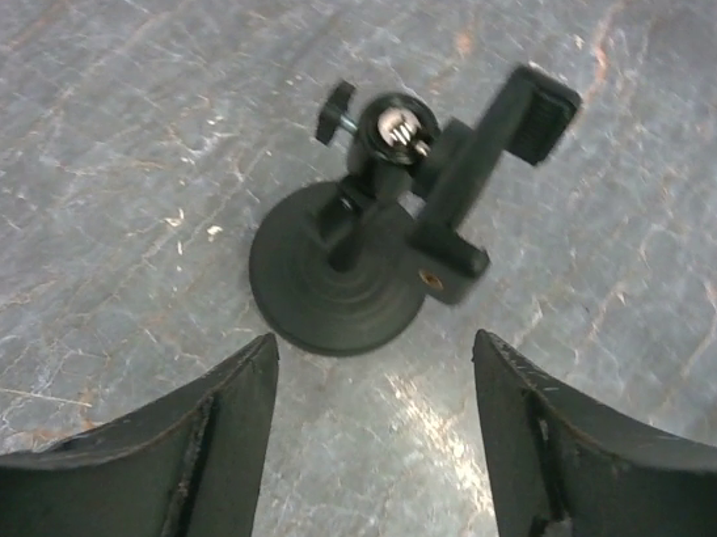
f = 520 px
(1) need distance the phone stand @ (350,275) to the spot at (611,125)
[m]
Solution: 0.240 metres
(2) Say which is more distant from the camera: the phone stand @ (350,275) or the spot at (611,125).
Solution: the spot at (611,125)
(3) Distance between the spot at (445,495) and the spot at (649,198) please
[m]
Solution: 0.260 metres
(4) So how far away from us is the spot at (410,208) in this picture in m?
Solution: 0.346 metres
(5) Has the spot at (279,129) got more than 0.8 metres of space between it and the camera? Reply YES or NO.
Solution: NO
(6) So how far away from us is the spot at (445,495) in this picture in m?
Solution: 0.301 metres
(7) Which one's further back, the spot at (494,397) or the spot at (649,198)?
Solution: the spot at (649,198)
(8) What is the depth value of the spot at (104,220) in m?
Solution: 0.319 metres
